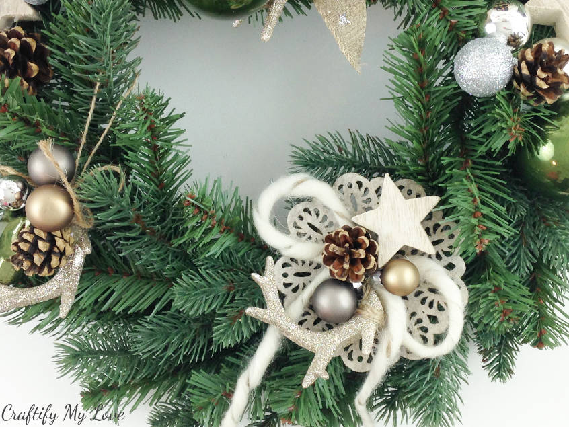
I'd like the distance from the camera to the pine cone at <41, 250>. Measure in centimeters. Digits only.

42.0

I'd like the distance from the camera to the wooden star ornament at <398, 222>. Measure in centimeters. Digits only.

40.8

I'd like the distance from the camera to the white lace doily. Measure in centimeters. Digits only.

43.0

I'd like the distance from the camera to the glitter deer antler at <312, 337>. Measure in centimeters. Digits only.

40.9

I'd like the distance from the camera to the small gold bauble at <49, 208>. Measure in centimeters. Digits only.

41.6

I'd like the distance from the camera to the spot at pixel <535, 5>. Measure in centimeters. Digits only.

42.7

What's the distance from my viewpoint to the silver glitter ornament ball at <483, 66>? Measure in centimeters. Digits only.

39.7

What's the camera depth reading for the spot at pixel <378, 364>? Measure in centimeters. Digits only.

41.0

